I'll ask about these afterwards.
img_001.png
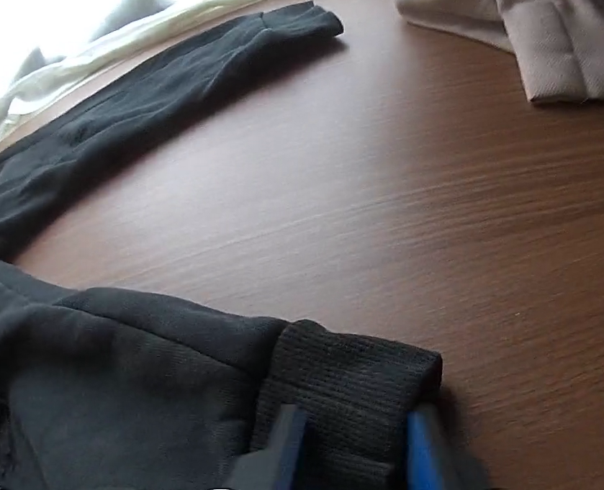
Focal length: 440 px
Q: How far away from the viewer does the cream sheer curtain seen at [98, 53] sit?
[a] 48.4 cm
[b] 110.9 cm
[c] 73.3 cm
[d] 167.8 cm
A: a
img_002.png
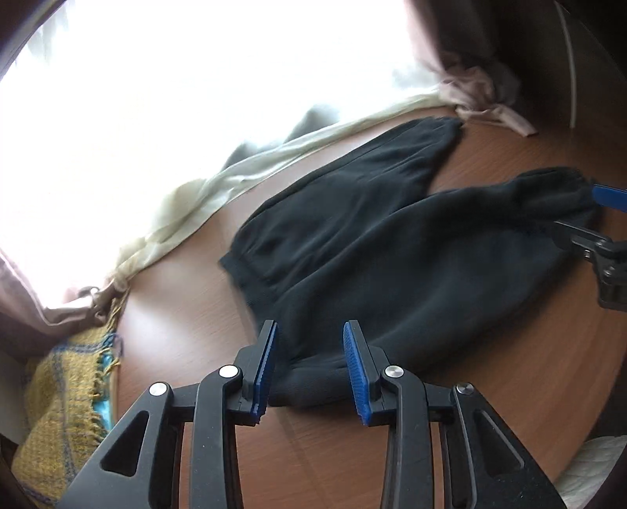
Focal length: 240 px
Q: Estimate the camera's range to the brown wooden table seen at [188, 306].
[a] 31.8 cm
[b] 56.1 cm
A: a
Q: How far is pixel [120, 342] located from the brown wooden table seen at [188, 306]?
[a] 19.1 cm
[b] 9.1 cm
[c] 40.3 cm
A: a
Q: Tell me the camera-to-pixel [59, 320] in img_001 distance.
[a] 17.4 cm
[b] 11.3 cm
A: a
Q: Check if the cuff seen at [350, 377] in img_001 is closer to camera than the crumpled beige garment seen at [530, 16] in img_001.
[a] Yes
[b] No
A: a
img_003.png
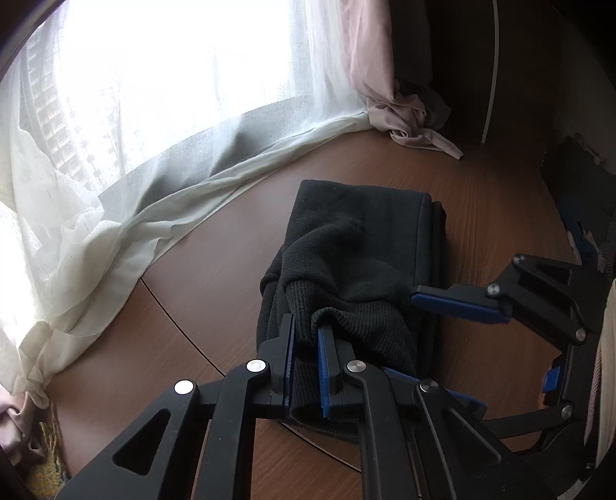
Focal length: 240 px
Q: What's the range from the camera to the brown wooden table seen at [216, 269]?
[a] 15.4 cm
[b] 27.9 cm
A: b
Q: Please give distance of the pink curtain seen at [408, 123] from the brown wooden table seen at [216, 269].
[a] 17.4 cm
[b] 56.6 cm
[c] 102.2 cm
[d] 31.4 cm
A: b
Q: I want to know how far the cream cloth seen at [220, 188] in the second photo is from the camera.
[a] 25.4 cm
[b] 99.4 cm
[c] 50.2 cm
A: c
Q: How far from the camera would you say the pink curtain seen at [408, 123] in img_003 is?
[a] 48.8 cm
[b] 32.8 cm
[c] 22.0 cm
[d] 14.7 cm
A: a
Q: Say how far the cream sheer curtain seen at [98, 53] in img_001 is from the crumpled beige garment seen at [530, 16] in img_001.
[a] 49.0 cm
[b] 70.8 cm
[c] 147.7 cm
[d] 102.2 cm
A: a
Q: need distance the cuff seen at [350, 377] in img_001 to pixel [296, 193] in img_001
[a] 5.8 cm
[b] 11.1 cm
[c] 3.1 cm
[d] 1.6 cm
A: b
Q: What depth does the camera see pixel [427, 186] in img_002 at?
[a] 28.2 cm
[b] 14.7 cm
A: a
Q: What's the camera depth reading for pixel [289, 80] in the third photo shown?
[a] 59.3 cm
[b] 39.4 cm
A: b
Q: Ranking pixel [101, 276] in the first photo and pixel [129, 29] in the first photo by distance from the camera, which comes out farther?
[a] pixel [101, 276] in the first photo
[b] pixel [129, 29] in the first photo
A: b
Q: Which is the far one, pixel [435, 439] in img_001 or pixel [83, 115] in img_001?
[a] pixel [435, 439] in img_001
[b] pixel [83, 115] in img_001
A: b
